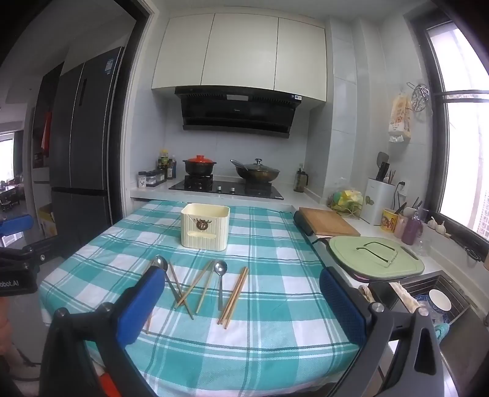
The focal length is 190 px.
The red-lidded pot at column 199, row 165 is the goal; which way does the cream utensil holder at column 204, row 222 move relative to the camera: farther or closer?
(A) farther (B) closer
(A)
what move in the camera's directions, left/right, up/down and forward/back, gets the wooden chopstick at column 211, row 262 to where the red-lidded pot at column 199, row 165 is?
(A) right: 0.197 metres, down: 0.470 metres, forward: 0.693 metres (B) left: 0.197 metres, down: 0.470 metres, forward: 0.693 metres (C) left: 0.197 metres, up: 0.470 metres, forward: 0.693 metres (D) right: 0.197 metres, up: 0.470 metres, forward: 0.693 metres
(C)
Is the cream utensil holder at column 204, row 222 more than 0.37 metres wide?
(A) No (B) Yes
(A)
